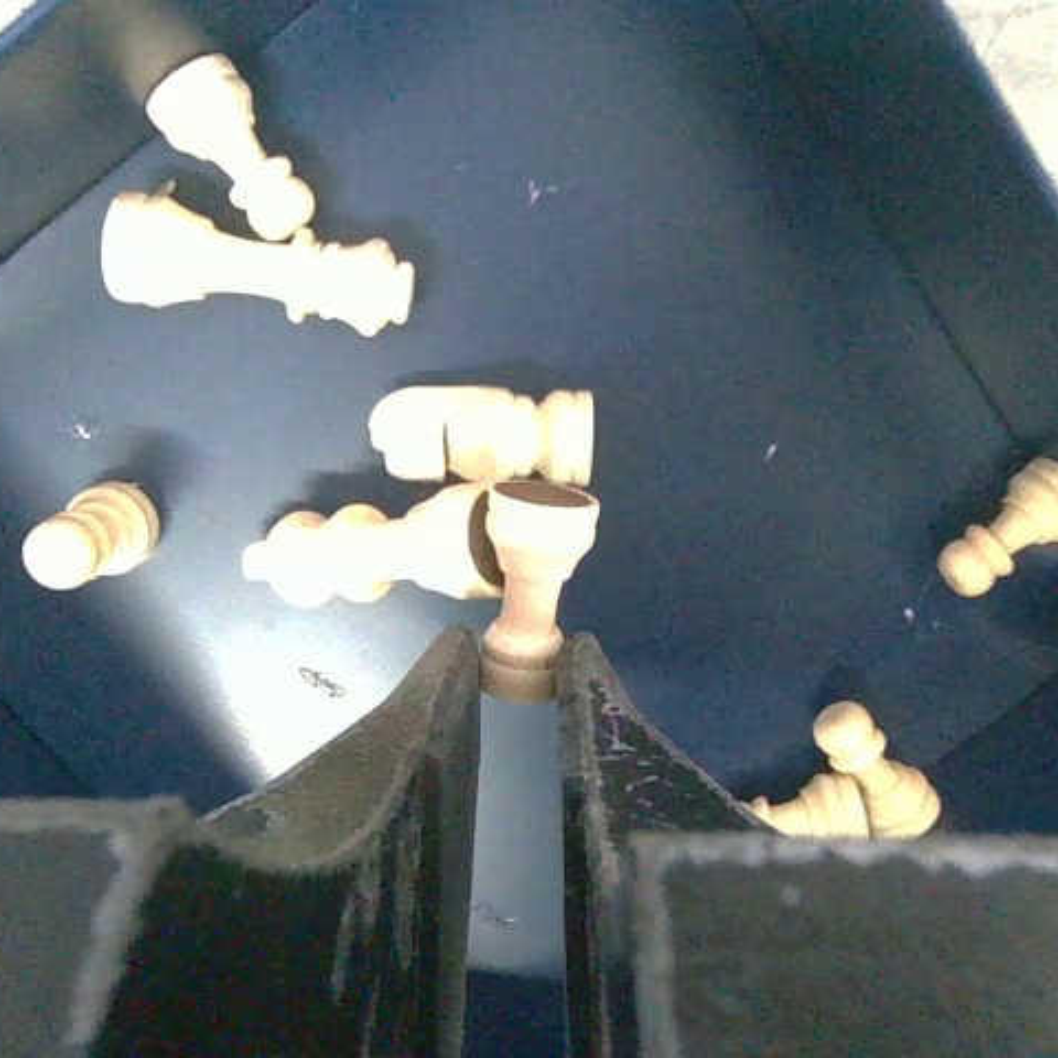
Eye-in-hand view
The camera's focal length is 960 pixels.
What gripper opening do I need for the pale chessmen @ (95, 538)? (Unit: metres) Answer: about 0.014 metres
how far is the pale chessmen @ (95, 538) from the navy tray @ (713, 199) in real life
(Unit: metres) Answer: about 0.120 metres
How far back from the lens is the pale chessmen @ (95, 538)? (Unit: metres) Answer: about 0.154 metres
